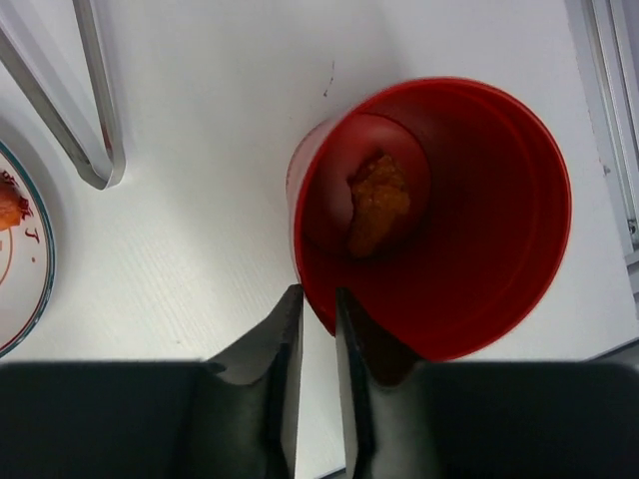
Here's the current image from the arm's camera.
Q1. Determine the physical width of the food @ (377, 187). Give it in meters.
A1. 0.035 m

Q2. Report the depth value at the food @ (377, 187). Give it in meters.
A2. 0.246 m

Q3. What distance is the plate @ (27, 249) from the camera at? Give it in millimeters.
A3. 264 mm

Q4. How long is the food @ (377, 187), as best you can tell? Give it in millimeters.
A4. 64 mm

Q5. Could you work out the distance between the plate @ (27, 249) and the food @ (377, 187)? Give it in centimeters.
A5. 24.0 cm

